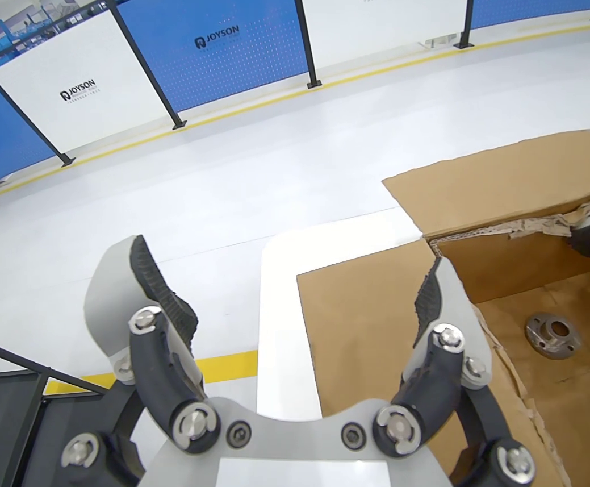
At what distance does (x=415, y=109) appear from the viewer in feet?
6.36

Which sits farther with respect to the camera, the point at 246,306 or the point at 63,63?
the point at 63,63

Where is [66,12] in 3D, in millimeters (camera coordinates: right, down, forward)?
(-2228, -2253, 2395)

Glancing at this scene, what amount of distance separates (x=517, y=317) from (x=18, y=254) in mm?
2920

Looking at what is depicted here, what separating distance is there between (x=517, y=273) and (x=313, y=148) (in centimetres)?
175.5

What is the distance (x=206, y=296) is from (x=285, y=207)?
25.60 inches

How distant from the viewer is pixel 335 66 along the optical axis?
2.61 meters

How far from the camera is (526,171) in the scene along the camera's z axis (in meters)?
0.28

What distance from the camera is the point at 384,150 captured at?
1714 millimetres

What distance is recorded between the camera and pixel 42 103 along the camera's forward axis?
253.7cm

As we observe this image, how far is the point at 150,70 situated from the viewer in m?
2.45

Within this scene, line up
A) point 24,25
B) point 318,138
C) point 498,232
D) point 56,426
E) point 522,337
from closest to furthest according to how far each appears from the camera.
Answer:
point 498,232, point 522,337, point 56,426, point 318,138, point 24,25

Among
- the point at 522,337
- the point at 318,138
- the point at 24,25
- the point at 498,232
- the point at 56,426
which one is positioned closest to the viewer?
the point at 498,232

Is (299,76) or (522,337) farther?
(299,76)

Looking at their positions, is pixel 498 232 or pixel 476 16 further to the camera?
pixel 476 16

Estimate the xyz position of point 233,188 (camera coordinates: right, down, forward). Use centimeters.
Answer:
(-41.5, -36.9, 182.7)

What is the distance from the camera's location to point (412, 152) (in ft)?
5.41

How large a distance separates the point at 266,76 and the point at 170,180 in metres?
1.41

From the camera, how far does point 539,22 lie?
236.3cm

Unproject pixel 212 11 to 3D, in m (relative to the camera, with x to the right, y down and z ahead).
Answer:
(-0.688, -1.928, 2.173)

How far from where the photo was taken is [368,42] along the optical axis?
2.43m

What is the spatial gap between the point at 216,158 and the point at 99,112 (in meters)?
1.59

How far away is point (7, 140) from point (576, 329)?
4388mm
